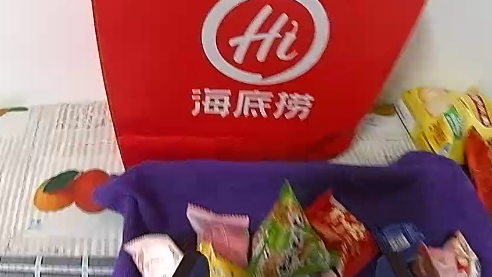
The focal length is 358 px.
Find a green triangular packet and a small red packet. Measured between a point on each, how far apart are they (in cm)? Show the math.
Green triangular packet: at (284, 241), depth ≈ 24.1 cm
Small red packet: at (342, 232), depth ≈ 30.3 cm
Difference in the image plane ≈ 4.9 cm
Depth difference = 30.3 − 24.1 = 6.2 cm
Distance = √(difference in the image plane² + depth difference²) = √(4.9² + 6.2²) = 7.9 cm
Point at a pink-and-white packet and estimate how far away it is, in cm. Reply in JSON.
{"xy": [452, 270], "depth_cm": 26.8}
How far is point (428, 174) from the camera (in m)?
0.35
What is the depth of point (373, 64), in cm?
26.5
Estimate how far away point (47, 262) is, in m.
0.23
